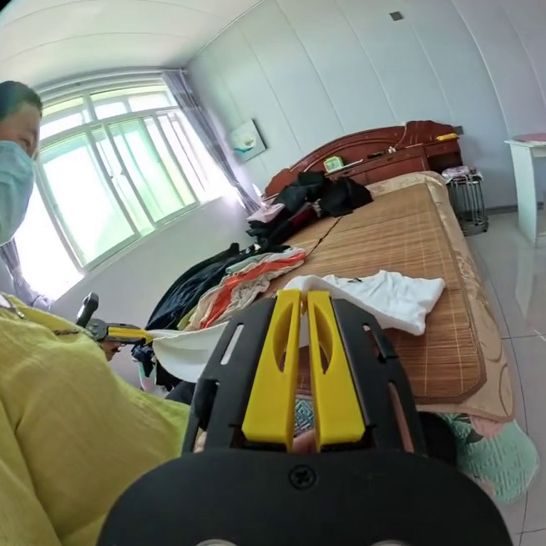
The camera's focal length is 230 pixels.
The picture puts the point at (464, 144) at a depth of 1.6 m.
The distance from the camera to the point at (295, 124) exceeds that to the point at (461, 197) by 0.8 m.
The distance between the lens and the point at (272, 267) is 1.2 m.
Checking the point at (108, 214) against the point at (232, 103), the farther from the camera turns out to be the point at (232, 103).
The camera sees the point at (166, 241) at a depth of 2.3 m.
